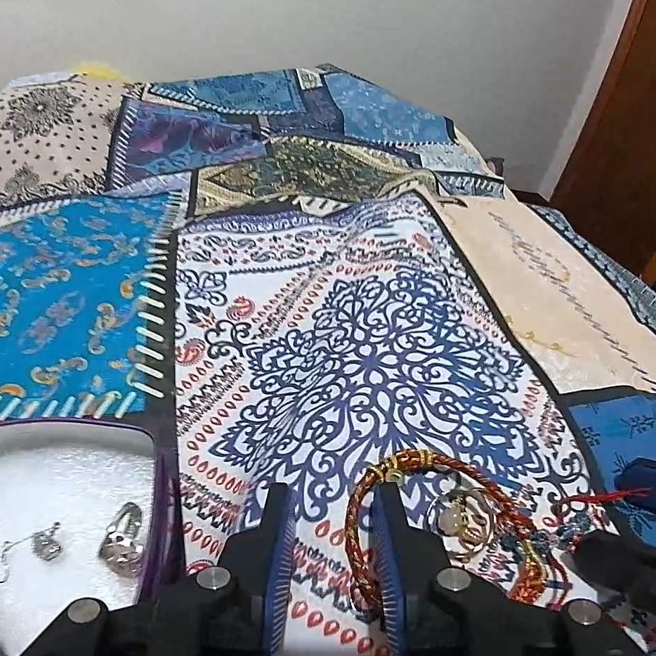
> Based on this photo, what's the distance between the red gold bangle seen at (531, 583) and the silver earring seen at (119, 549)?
The distance is about 125 millimeters.
